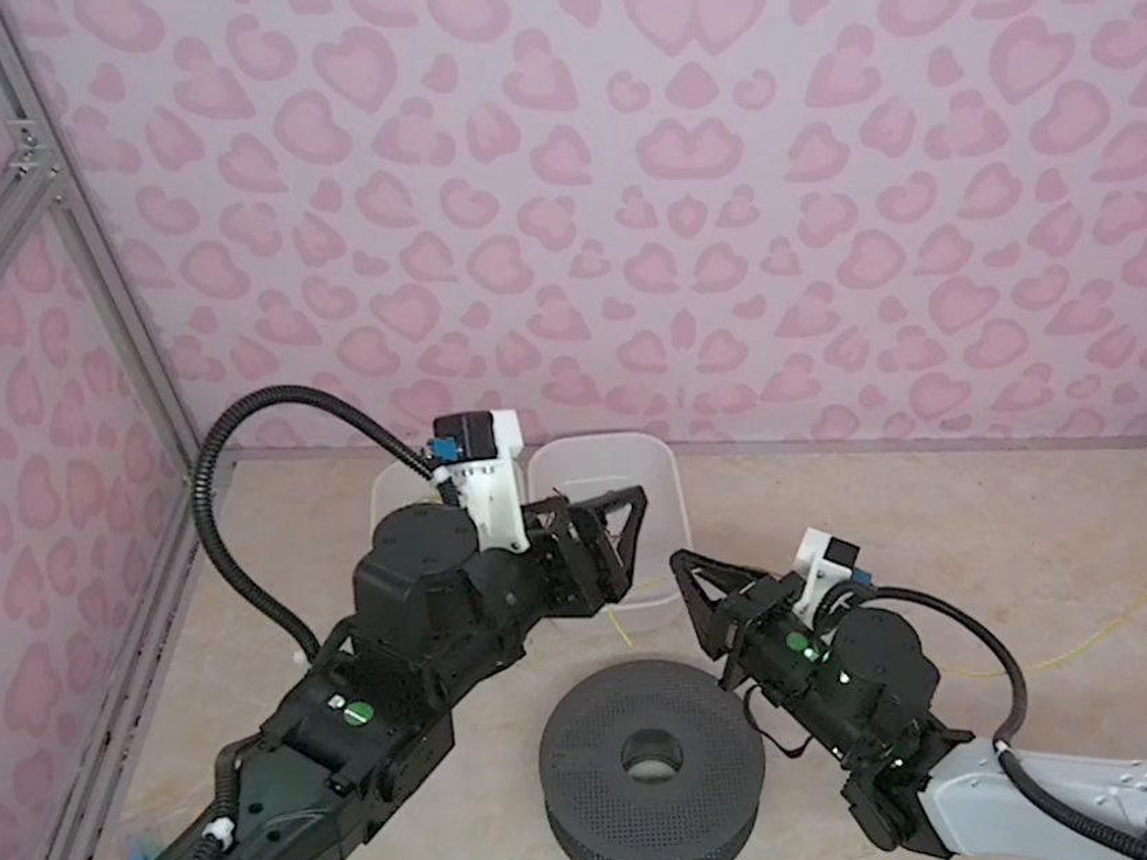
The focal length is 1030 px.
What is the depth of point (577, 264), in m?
1.074
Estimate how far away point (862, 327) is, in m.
1.140
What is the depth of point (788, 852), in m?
0.918
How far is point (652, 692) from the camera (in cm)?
94.3
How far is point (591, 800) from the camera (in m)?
0.876
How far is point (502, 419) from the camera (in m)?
0.644
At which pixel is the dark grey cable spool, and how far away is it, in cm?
(669, 819), 86.3 cm
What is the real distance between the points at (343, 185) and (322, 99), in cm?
8.6
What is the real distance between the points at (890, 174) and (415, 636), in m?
0.713
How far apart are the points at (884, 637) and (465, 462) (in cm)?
29.1
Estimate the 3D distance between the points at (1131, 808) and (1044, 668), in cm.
27.6
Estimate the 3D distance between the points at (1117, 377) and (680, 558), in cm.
68.4
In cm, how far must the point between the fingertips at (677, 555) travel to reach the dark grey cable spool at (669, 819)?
22.8
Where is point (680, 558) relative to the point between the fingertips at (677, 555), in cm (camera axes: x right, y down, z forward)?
0.2, 0.2, -0.6
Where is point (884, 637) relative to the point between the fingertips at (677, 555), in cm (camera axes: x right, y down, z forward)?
12.7, 5.1, -15.2
